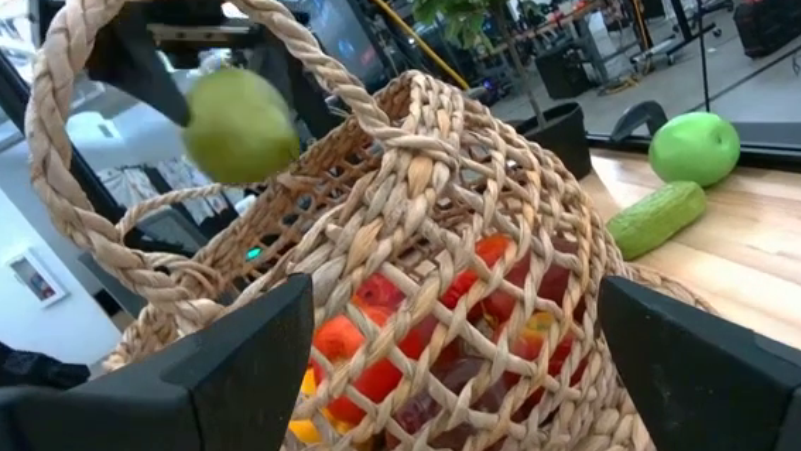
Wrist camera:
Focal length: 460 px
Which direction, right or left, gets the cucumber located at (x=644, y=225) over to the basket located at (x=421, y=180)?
Left

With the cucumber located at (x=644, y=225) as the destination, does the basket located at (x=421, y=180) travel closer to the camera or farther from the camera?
Farther

